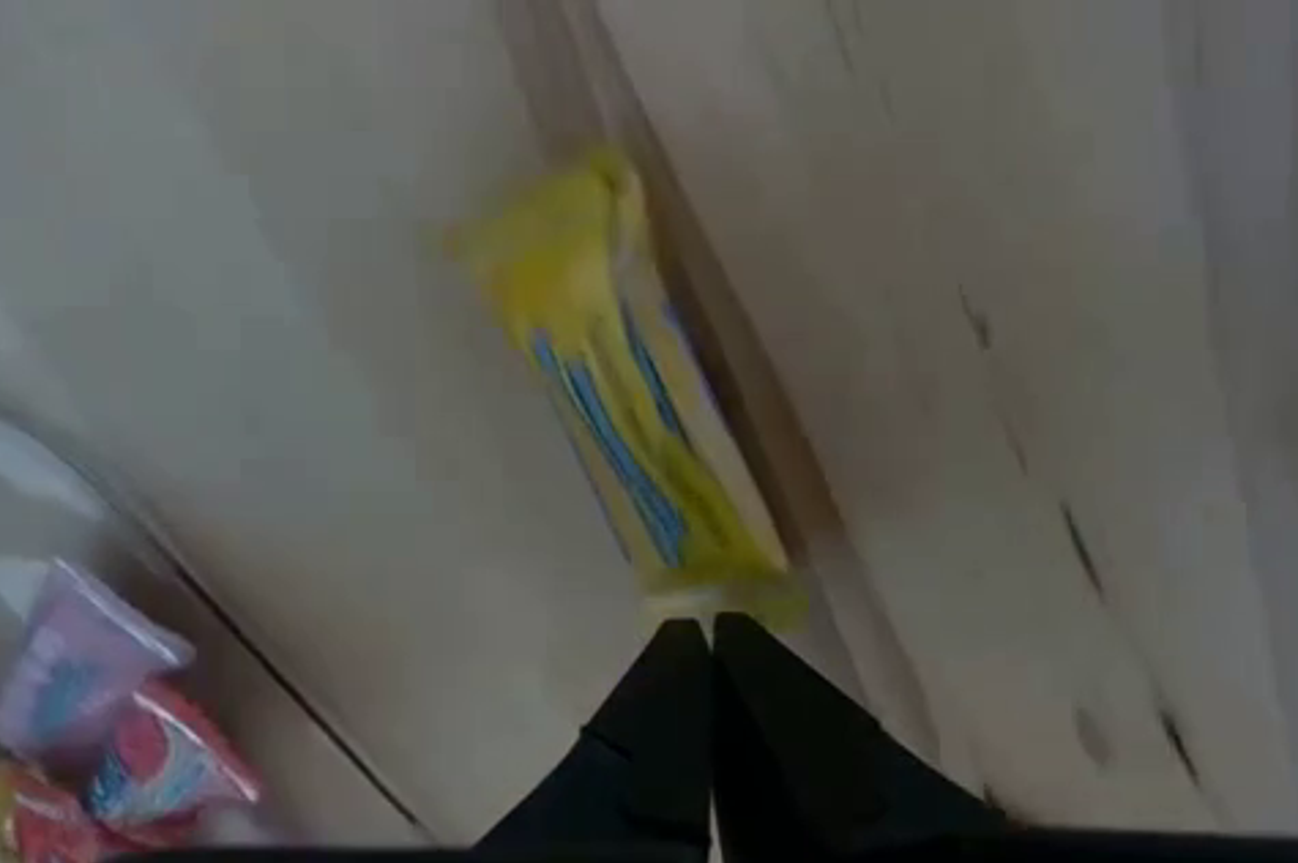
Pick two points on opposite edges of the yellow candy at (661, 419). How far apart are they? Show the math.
Physical size ≈ 6.4 cm
Endpoints: (532, 187), (780, 633)
Size in pixels = √((780 − 532)² + (633 − 187)²) = 510 px
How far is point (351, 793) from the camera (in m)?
0.16
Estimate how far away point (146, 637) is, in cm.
13.8
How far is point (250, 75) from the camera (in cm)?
9.7
